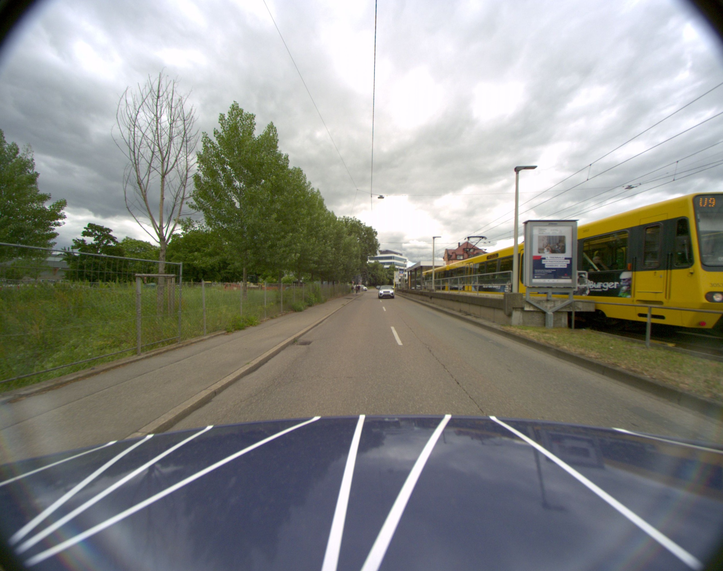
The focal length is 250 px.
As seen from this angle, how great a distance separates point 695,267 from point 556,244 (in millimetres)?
2684

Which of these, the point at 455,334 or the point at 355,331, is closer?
the point at 455,334

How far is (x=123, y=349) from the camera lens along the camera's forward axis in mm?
6522

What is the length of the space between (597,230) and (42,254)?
28367 millimetres

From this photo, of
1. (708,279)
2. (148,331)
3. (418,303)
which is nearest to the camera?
(708,279)

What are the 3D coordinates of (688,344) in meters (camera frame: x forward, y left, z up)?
(7.05, -9.05, -1.57)

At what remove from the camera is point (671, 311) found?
583 centimetres

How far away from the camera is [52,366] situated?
6.25 metres

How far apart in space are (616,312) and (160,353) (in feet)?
40.6

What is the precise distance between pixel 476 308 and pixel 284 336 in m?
7.70

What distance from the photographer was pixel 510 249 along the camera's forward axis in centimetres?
1277

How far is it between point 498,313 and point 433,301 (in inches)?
394

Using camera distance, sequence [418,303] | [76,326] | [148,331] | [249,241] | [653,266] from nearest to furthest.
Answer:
[653,266], [148,331], [76,326], [249,241], [418,303]

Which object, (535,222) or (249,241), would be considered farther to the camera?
(249,241)

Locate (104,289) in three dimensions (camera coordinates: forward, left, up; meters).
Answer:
(13.24, 13.47, -0.08)

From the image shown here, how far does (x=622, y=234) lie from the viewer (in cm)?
698

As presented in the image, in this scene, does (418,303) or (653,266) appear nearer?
(653,266)

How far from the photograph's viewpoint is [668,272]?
5927 millimetres

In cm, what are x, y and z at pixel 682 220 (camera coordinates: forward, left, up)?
(578, -729, 154)

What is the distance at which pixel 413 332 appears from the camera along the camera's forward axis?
877 centimetres

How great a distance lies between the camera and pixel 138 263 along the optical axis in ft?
210

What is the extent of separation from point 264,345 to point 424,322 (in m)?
6.61

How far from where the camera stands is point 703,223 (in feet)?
18.9
